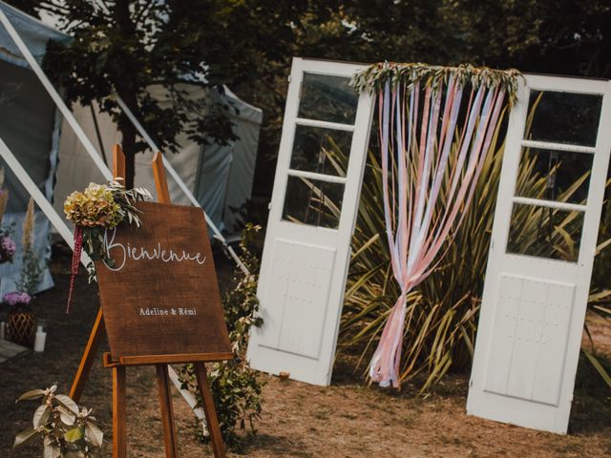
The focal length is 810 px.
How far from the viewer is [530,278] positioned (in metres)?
5.01

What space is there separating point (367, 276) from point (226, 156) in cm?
669

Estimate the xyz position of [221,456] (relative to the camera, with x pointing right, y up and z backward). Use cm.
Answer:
(-36, -96, -340)

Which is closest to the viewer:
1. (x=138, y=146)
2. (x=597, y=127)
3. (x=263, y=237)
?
(x=597, y=127)

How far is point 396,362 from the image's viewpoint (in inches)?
207

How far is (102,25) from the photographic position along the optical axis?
7500mm

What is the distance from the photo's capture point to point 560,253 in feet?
16.5

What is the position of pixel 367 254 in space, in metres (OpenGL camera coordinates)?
(0.48, -0.20, -6.34)

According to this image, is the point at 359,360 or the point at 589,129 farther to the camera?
the point at 359,360

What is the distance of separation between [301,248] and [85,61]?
9.07 ft

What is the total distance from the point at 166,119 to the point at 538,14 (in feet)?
20.4

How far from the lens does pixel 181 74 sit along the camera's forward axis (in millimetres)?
8062

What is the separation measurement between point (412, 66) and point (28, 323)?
310 centimetres

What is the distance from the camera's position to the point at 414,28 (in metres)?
8.20

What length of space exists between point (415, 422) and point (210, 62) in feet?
13.4

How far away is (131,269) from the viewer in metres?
3.19

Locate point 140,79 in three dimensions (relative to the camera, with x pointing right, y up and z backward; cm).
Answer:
(-150, 136, -734)

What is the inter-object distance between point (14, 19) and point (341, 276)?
3.13 meters

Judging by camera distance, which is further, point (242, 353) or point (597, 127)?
point (242, 353)

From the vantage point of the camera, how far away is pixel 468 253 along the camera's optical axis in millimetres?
5953

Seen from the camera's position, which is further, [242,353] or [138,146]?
[138,146]

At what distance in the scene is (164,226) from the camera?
3.37 meters

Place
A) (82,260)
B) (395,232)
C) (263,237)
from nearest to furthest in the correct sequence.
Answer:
(82,260), (395,232), (263,237)
